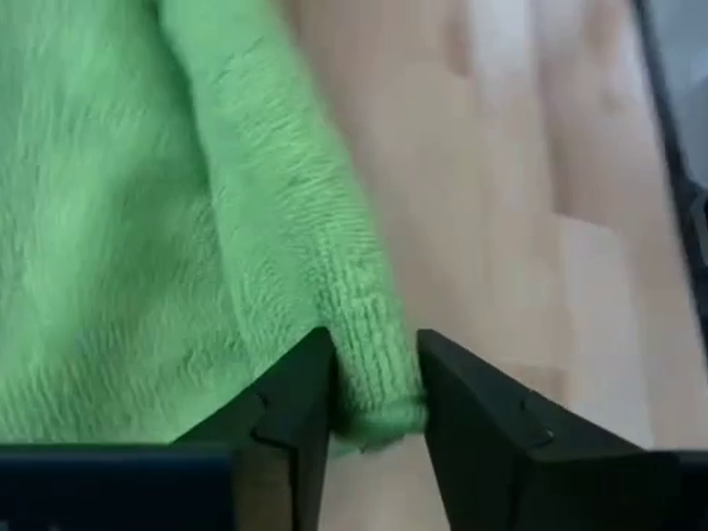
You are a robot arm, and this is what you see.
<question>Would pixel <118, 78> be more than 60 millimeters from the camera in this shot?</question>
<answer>yes</answer>
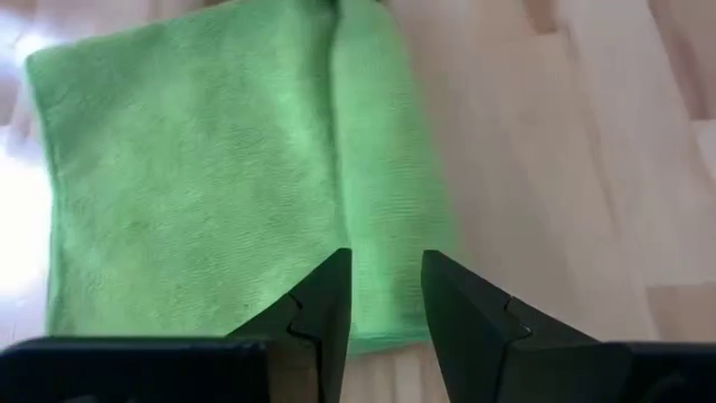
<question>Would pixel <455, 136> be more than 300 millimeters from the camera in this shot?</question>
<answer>no</answer>
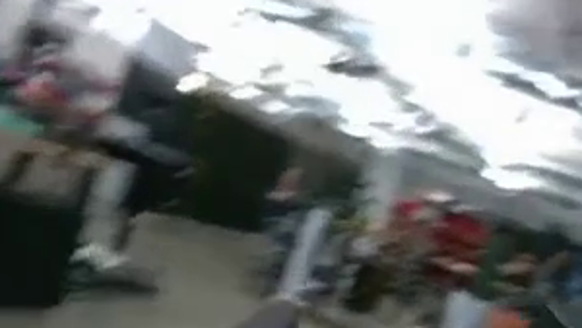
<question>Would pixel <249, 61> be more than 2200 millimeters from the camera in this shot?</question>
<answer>yes</answer>
